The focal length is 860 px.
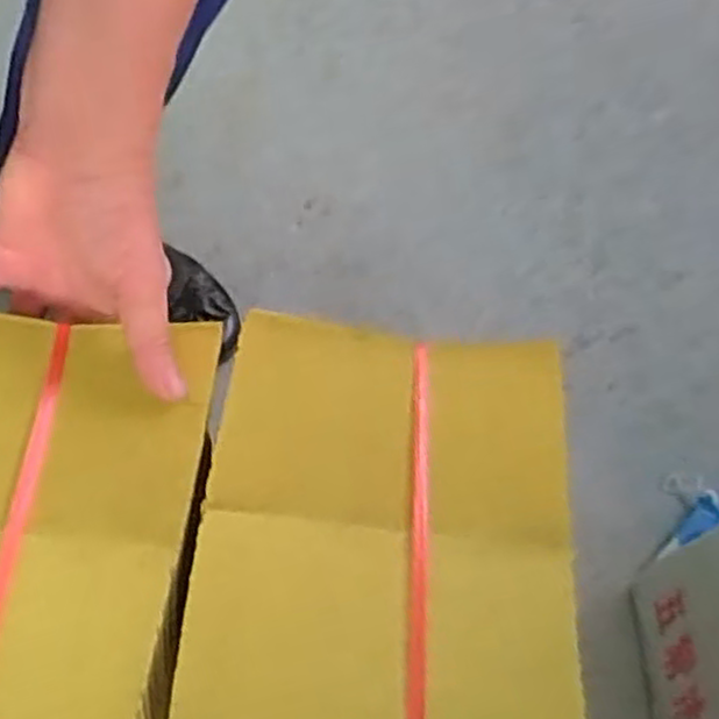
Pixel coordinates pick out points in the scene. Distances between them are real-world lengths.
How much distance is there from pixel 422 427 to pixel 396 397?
0.063 feet

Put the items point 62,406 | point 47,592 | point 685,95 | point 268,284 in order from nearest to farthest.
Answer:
point 47,592, point 62,406, point 268,284, point 685,95

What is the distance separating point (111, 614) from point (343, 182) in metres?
0.55

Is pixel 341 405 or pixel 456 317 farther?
pixel 456 317

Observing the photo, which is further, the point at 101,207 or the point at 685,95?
the point at 685,95

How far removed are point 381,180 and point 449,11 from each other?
284 millimetres

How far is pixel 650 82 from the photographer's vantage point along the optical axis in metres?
0.96

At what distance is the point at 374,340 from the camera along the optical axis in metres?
0.43

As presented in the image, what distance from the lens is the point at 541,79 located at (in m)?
0.94

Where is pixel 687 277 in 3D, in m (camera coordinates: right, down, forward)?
(0.287, -0.074, 0.815)

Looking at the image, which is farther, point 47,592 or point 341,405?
point 341,405

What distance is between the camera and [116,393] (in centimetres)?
39.2

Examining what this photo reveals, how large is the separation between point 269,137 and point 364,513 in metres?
0.52

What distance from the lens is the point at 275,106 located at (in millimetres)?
844

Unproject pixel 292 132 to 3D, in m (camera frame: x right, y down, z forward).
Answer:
(-0.068, -0.220, 0.829)

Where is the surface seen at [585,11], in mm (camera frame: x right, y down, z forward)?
(242, -384, 980)

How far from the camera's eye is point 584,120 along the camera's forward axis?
90.3 cm

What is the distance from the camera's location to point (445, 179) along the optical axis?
83.7cm

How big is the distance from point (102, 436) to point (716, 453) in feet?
1.68

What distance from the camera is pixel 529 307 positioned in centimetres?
76.8

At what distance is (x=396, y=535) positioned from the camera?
0.38 meters

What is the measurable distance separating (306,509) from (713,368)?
51.1 cm

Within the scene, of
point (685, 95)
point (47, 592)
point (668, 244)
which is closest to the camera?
point (47, 592)
